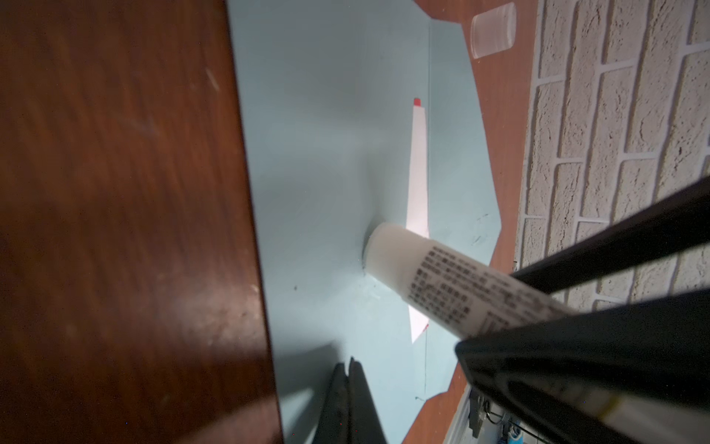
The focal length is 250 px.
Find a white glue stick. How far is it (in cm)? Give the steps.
Location: (423, 273)
Edge pixels: (446, 329), (478, 262)
Span in pixels = sqrt((478 - 446)**2 + (329 - 262)**2) = 74 px
Real span ~ 2.4 cm
Depth = focal length * real span / span in pixels = 250 * 2.4 / 74 = 8.1 cm
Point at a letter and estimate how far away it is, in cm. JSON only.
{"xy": [418, 172], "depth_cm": 13.6}
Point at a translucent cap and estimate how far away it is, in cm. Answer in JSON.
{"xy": [493, 31], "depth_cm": 17.9}
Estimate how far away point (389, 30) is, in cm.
10.2
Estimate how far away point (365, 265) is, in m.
0.106
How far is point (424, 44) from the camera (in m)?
0.127
